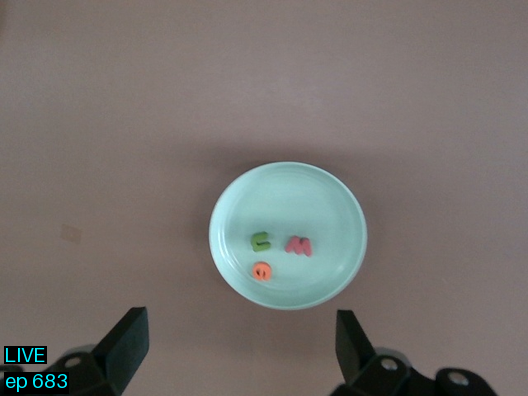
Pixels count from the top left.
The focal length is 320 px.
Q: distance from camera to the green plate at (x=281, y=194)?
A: 41.4 centimetres
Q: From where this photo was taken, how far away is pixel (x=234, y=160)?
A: 41.1 centimetres
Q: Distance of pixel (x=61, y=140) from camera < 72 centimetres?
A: yes
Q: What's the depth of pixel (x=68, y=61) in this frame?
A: 39.6 centimetres
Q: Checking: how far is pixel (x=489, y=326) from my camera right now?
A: 43.8 centimetres
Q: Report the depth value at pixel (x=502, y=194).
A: 39.7 centimetres
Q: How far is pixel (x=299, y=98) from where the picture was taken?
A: 38.8 centimetres
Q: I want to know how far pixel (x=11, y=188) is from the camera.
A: 44.2 centimetres
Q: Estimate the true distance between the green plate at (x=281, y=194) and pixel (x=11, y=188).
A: 37.8 centimetres
